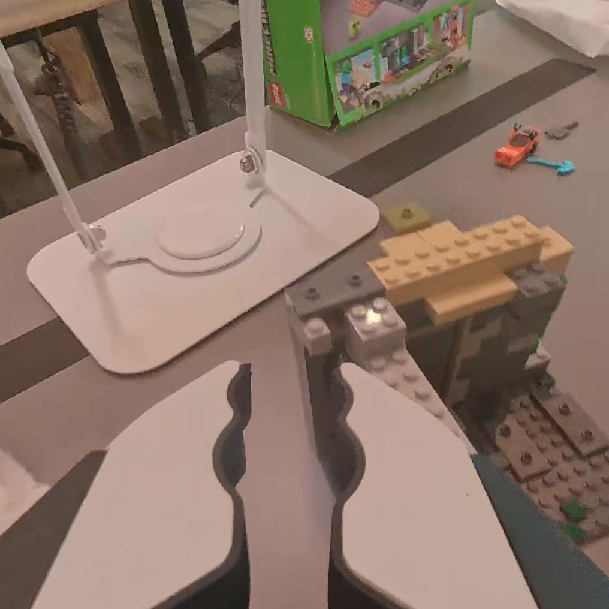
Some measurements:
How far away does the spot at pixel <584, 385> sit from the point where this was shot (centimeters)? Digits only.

25.0

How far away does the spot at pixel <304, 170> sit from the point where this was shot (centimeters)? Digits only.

42.6

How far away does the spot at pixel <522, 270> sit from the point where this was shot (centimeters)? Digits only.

18.8

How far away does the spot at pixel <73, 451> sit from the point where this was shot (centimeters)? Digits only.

24.3

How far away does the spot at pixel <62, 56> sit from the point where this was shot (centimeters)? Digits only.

236.8

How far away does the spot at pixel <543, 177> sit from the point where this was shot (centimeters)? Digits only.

39.6

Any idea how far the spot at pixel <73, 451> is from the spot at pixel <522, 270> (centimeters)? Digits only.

23.0

